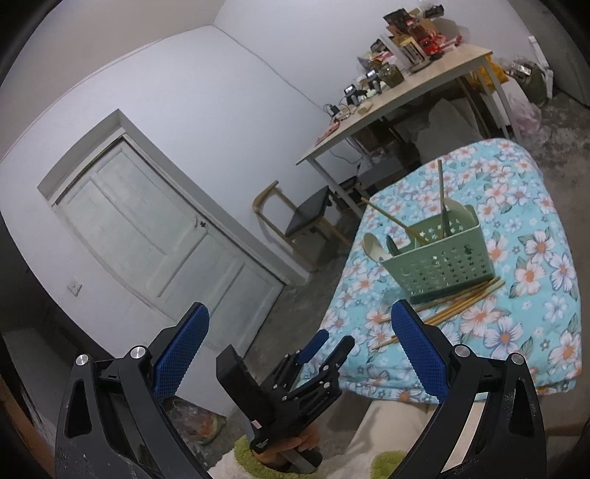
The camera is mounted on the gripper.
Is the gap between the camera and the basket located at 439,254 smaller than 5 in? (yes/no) no
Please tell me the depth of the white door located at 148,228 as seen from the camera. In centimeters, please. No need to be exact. 136 cm
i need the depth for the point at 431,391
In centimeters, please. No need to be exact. 6 cm
